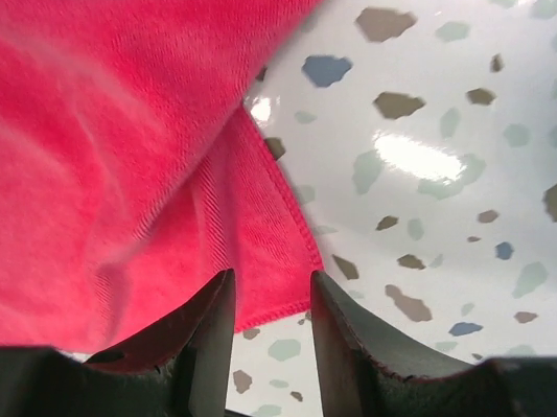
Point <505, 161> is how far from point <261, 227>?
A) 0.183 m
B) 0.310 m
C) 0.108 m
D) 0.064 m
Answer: C)
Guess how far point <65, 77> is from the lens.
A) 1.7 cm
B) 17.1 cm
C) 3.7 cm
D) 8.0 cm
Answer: B)
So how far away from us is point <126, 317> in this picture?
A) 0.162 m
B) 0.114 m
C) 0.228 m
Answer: C)
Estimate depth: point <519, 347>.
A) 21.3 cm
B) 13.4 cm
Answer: A)
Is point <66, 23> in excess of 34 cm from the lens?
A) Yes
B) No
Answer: B)
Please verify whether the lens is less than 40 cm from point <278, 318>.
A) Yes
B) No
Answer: A)
